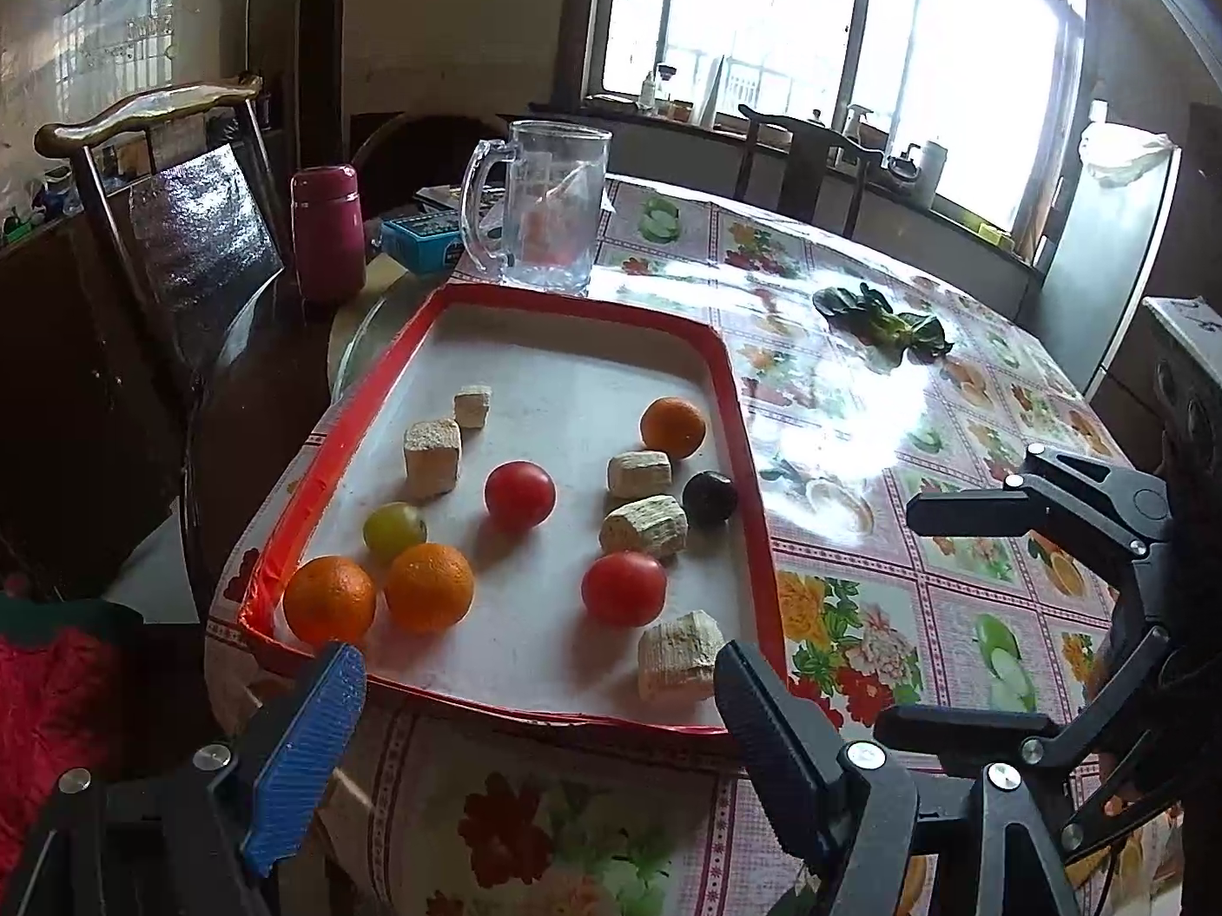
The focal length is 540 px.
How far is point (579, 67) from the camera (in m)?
1.28
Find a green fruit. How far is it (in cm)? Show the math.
Pixel: (393, 530)
Edge pixels: (365, 548), (420, 513)
Span in the image = √((420 − 365)² + (548 − 513)²) = 65 px
True span ≈ 2.8 cm
Depth = focal length × true span ÷ span in the image = 540 × 2.8 ÷ 65 = 23.3 cm
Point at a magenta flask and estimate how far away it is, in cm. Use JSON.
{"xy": [328, 228], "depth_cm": 42.3}
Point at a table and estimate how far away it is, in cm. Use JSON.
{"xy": [868, 490], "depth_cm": 30.0}
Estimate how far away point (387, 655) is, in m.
0.20
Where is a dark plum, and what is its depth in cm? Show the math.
Pixel: (710, 497)
Edge pixels: (696, 474), (723, 526)
Span in the image = √((723 − 696)² + (526 − 474)²) = 59 px
True span ≈ 3.0 cm
Depth = focal length × true span ÷ span in the image = 540 × 3.0 ÷ 59 = 27.5 cm
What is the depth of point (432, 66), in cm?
132.7
